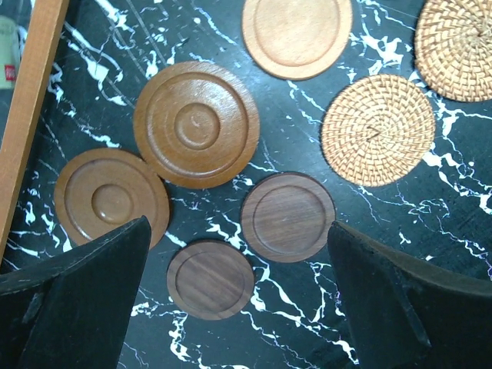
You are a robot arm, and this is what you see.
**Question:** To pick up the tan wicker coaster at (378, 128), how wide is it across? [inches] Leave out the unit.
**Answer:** 3.9

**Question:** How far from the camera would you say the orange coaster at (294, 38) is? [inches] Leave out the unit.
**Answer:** 9.7

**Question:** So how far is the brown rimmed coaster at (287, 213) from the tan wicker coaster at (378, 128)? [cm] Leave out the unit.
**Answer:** 11.0

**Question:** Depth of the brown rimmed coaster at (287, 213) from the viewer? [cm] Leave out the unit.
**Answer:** 28.4

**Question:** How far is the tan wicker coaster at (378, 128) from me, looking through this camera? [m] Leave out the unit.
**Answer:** 0.263

